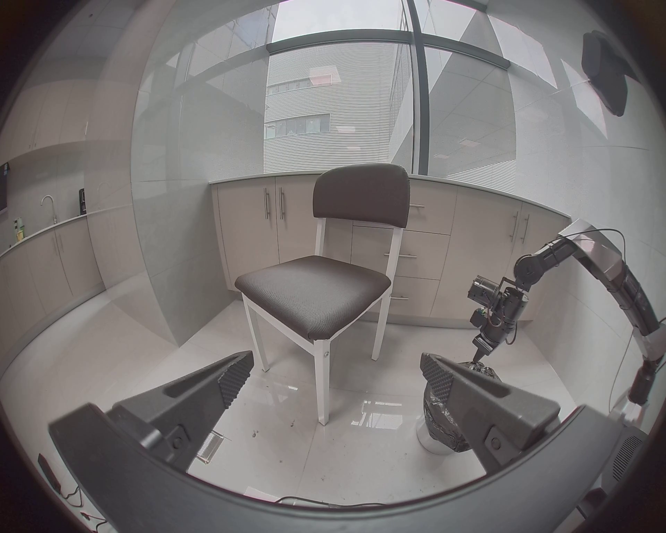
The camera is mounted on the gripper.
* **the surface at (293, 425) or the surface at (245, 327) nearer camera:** the surface at (293, 425)
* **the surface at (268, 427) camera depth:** 45.6 cm
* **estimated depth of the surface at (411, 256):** 76.5 cm
